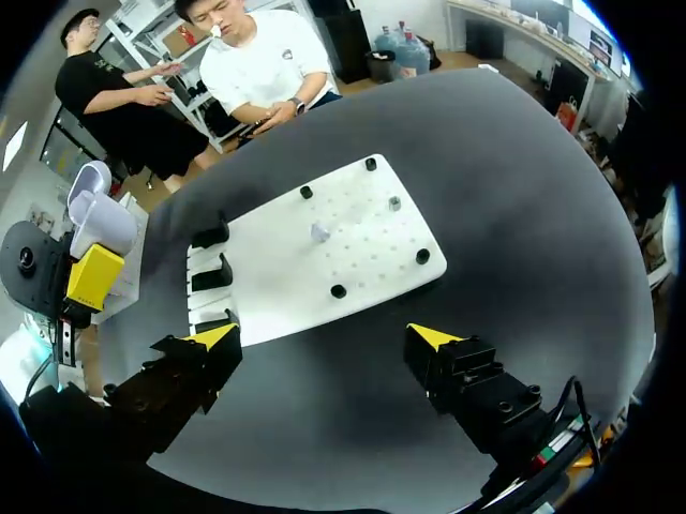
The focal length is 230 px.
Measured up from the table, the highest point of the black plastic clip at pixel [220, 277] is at 1.3 in.
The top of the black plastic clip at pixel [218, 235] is 1.3 in above the table.
